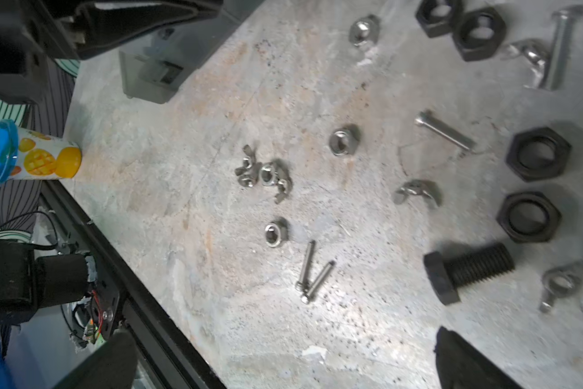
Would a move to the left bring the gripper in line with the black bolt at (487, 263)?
No
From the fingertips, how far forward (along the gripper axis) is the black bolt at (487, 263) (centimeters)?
6.0
